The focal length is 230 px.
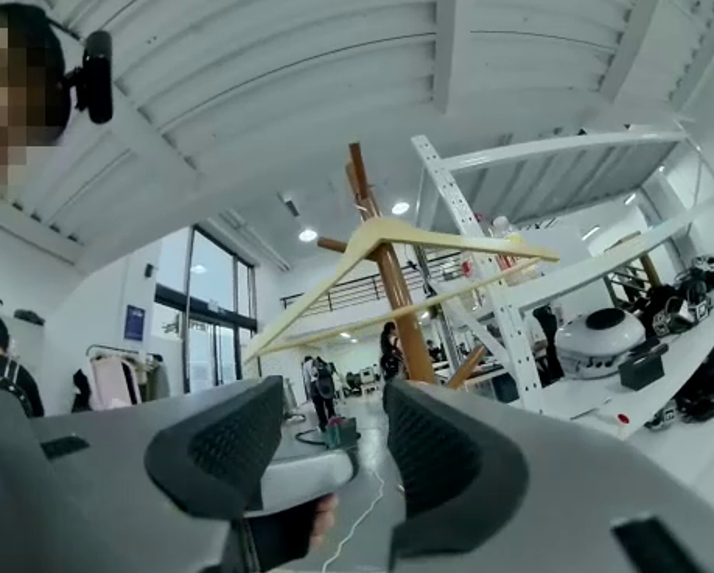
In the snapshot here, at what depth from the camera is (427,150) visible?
654 millimetres

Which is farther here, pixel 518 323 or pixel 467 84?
pixel 467 84

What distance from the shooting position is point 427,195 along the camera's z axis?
2.674 ft

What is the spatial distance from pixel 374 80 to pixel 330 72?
282 millimetres

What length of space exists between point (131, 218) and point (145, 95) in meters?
1.222

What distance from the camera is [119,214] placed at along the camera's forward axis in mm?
1427

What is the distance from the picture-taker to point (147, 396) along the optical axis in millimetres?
2114

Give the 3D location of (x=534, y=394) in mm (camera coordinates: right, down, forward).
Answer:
(391, 244, 441)

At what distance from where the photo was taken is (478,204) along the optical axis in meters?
0.902

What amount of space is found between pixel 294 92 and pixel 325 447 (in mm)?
3960

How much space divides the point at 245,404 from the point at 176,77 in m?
1.639

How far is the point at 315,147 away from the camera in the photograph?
1.389 meters

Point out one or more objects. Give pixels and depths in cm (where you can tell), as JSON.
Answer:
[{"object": "pole", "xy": [399, 309], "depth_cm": 31.2}, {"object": "hanger", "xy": [461, 243]}]

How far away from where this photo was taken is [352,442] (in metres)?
2.799

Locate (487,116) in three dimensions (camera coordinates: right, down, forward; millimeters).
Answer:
(1082, -1329, 1489)

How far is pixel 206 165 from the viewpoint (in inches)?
54.70

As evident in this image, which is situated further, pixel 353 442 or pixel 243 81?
pixel 353 442

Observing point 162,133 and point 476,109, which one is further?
point 476,109
